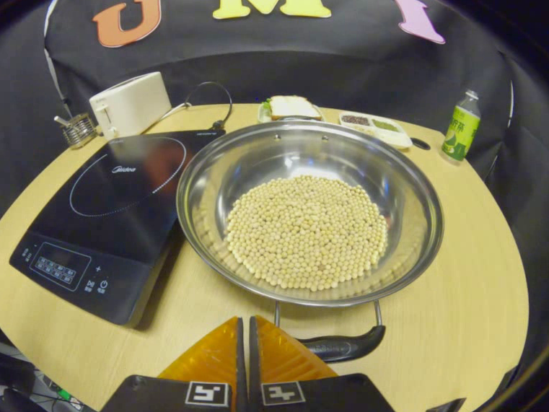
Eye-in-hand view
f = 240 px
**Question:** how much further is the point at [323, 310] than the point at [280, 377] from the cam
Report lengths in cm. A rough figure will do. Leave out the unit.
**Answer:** 13

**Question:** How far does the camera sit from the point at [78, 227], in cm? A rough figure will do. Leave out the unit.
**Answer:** 20

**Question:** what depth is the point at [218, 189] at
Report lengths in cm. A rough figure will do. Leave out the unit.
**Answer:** 28

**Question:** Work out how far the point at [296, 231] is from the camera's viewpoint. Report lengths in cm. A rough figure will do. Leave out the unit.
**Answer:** 26

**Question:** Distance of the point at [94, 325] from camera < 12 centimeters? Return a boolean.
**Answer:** False

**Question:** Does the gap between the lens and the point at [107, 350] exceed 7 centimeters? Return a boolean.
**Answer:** True

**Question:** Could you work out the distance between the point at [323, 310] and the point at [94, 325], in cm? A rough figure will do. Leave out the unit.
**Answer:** 25

